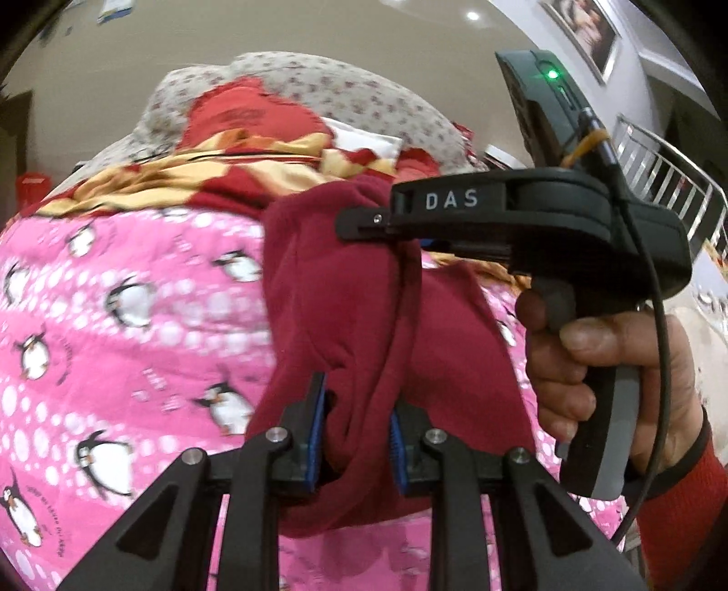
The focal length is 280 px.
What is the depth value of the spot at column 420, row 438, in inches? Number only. 3.1
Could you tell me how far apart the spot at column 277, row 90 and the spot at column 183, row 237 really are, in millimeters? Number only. 670
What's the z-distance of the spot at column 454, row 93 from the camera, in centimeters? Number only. 94.9
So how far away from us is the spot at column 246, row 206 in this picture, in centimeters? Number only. 29.3
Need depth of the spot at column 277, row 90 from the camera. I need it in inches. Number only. 23.6
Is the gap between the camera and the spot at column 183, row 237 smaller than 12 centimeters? no
